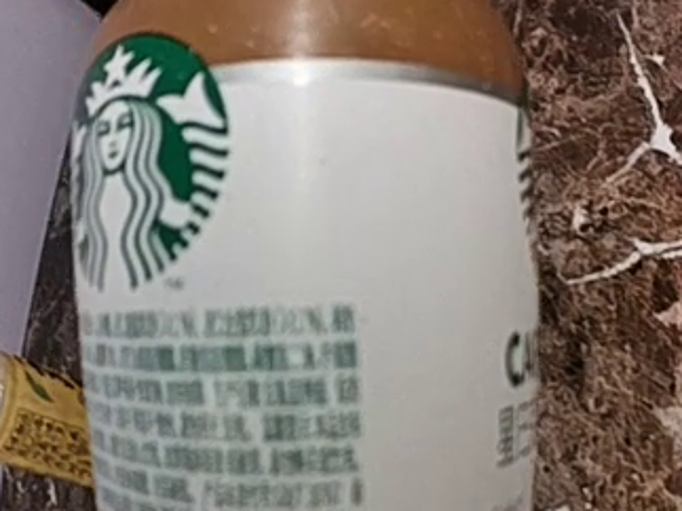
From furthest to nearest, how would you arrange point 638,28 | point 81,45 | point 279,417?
1. point 81,45
2. point 638,28
3. point 279,417

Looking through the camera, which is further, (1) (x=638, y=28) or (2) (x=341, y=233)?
(1) (x=638, y=28)

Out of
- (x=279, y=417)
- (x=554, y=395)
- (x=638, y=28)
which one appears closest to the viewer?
(x=279, y=417)

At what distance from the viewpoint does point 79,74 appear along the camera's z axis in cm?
85.5

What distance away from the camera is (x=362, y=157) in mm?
55

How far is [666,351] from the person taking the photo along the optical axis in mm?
334

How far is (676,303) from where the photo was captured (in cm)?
33.9

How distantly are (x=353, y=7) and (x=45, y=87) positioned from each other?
84.8 cm

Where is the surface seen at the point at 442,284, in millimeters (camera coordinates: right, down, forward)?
(8, 2, 57)

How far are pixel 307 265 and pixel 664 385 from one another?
0.324 m

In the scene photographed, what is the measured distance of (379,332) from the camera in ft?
0.178

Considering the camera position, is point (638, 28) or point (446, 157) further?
point (638, 28)

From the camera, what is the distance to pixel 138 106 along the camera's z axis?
5.7 centimetres

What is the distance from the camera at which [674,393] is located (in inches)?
12.72

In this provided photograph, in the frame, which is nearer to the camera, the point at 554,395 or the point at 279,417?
the point at 279,417

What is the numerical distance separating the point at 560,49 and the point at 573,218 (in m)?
0.124

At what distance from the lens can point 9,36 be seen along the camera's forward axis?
77.5 cm

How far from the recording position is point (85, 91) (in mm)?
65

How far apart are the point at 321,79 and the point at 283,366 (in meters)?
0.022

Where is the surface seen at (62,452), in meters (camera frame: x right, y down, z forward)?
(-0.156, 0.109, 0.375)

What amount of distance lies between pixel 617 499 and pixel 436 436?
0.309 meters

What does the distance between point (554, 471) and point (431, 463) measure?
317 mm

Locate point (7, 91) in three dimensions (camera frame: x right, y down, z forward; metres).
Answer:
(-0.379, -0.192, 0.757)
